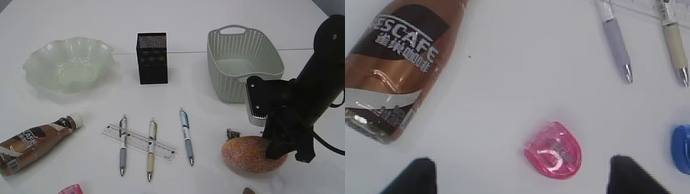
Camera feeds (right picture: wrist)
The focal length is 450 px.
left shift needed to align gripper with the pink sharpener at (x=553, y=150)?

No

In this picture, the coffee bottle at (x=409, y=45) is left of the gripper or right?

Left

how far in front of the tool tip is the coffee bottle at (x=409, y=45), along the approach

~6.8 in

Tell me the along-axis distance from the gripper's tips to the pink sharpener at (x=553, y=150).

~7.7 in

